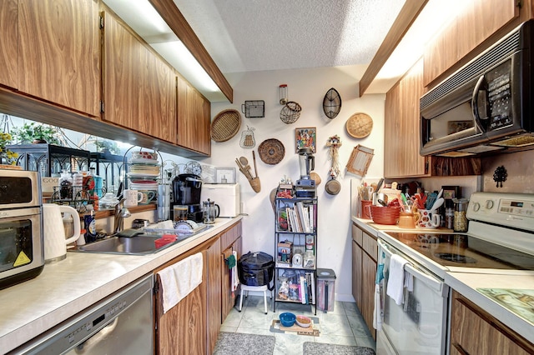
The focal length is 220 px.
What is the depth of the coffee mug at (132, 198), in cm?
160.6
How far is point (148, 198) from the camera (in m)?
1.897
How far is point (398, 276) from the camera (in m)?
1.236
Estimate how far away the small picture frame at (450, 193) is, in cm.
171.1
